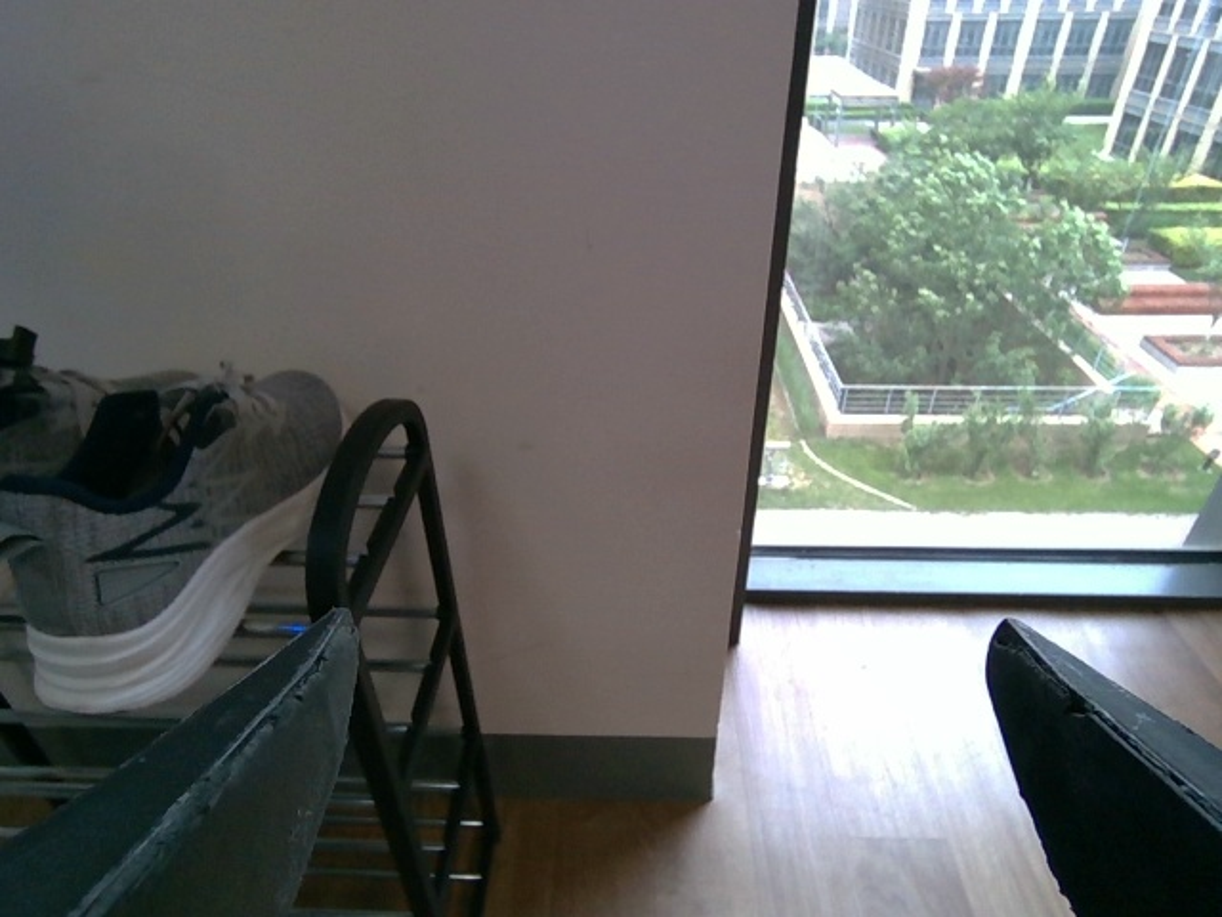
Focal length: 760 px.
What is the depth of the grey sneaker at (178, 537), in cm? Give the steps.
Real size ≈ 13.4 cm
Endpoints: (159, 395), (198, 675)
Size in pixels = √((198 - 159)² + (675 - 395)²) = 283 px
Depth = focal length × real size / size in pixels = 760 × 13.4 / 283 = 36.0 cm
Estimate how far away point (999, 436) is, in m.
1.060
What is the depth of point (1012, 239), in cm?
88.7
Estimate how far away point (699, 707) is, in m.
0.731
